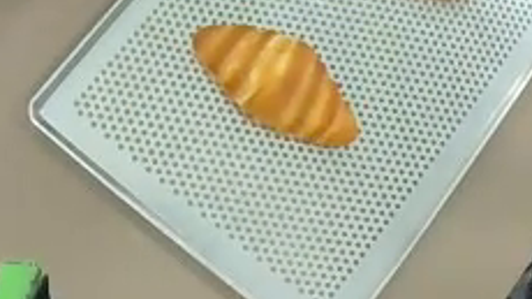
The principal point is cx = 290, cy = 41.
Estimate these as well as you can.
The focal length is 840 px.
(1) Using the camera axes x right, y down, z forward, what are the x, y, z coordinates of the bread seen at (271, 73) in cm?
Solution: (-1.5, 2.4, 62.6)
